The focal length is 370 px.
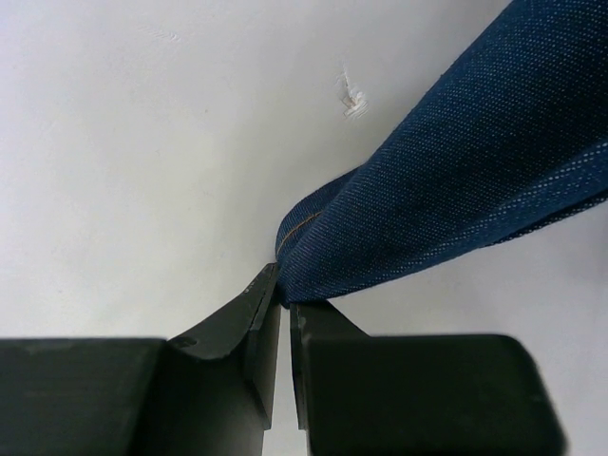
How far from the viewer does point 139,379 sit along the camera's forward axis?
3.4 centimetres

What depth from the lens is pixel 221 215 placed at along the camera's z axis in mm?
167

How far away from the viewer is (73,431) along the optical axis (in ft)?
0.095

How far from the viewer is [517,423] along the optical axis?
29 millimetres

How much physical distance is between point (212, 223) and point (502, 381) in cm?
14.9

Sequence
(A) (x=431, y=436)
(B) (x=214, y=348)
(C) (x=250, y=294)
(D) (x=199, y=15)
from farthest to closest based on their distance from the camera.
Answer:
(D) (x=199, y=15) → (C) (x=250, y=294) → (B) (x=214, y=348) → (A) (x=431, y=436)

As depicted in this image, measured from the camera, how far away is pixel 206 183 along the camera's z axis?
0.536 ft

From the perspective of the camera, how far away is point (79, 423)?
0.096 feet

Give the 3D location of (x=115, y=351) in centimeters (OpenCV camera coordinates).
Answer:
(-1.6, 1.1, 3.3)

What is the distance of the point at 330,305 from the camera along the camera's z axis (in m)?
0.100

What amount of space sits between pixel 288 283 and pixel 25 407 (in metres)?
0.089

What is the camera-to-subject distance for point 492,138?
4.14 inches

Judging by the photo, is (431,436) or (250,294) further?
(250,294)

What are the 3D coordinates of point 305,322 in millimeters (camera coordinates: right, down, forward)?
(2, 21, 88)

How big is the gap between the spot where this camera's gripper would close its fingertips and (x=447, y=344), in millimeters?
118

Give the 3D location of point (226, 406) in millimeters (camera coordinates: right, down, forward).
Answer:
(-12, 28, 61)

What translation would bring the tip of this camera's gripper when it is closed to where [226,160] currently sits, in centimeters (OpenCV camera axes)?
(-2.6, -4.8, 1.1)

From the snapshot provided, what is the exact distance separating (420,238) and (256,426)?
2.64 inches

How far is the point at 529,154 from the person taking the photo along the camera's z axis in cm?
10.3

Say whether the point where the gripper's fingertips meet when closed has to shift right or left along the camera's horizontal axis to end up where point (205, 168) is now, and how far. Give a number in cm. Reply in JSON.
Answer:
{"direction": "left", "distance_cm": 3.5}

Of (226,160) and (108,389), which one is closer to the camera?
(108,389)

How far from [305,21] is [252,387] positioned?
0.444ft

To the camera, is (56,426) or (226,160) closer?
(56,426)

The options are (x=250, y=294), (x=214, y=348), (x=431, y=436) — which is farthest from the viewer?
(x=250, y=294)

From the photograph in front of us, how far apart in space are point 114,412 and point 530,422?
1.32 inches
